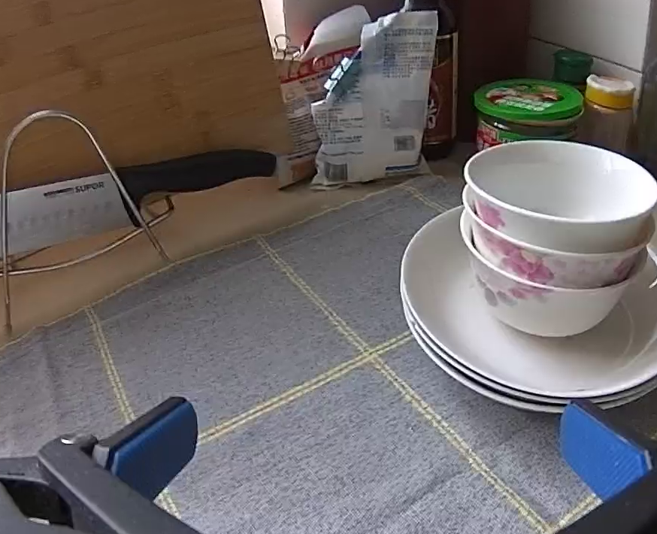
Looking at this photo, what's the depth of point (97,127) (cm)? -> 38.9 cm
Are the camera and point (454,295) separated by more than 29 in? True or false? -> False
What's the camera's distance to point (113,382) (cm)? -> 34.0 cm
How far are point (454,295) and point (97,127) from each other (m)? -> 0.285 m
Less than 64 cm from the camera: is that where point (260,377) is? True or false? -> True
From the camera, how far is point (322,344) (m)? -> 0.355 m
